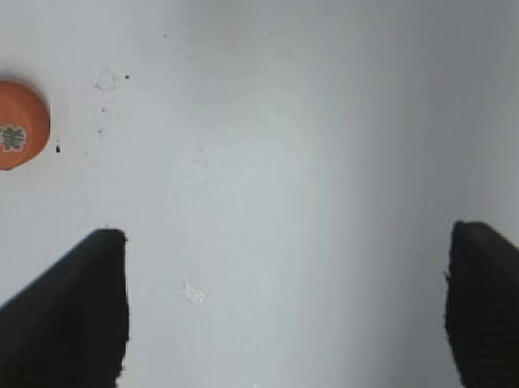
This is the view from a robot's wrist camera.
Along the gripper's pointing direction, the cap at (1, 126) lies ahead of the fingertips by 83 mm.
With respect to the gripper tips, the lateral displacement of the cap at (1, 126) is 89 mm to the left.
